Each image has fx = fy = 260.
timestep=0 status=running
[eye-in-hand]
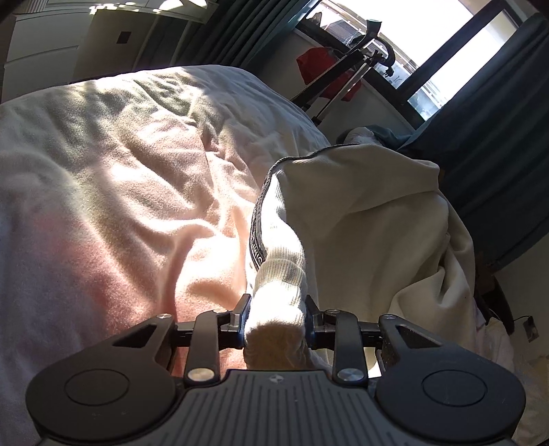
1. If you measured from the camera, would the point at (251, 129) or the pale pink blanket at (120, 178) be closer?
the pale pink blanket at (120, 178)
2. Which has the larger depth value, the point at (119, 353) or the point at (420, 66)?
the point at (420, 66)
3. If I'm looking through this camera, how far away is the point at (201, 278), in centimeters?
17.6 centimeters
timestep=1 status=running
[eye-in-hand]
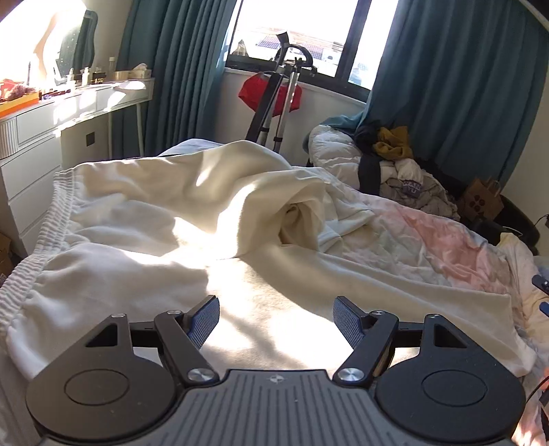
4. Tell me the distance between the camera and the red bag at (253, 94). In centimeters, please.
133.0 centimeters
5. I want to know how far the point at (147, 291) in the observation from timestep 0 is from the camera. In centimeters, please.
14.6 centimeters
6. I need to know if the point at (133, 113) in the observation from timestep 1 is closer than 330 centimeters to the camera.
yep
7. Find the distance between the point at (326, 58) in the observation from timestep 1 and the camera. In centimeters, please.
146.4 centimeters
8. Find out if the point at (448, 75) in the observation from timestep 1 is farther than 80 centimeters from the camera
yep
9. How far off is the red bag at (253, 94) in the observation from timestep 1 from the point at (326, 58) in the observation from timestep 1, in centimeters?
66.2 centimeters
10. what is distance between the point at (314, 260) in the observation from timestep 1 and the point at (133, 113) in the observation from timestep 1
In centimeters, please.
187.8 centimeters
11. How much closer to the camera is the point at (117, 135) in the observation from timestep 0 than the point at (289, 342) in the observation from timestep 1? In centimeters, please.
9.5 centimeters
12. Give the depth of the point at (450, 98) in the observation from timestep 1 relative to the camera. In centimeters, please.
125.3 centimeters
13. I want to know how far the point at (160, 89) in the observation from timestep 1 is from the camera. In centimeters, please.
145.5 centimeters
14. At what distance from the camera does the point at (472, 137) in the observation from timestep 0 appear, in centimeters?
114.7 centimeters
